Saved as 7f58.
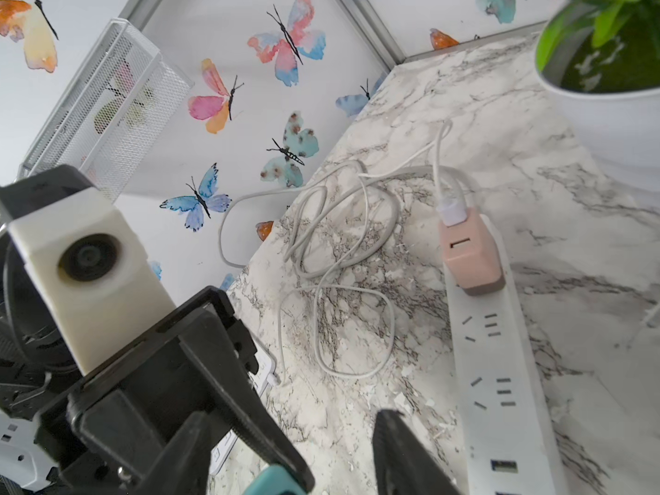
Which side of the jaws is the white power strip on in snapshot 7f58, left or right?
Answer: right
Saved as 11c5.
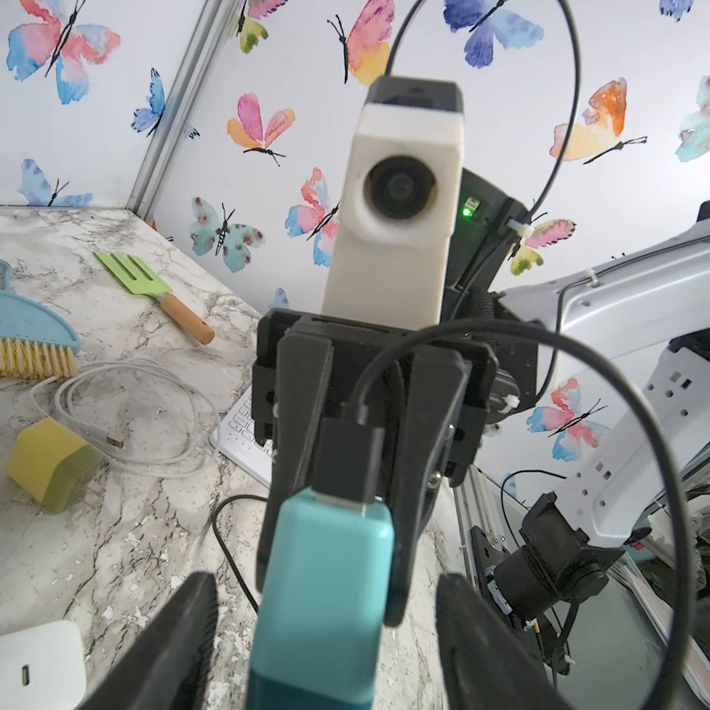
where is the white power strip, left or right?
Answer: left
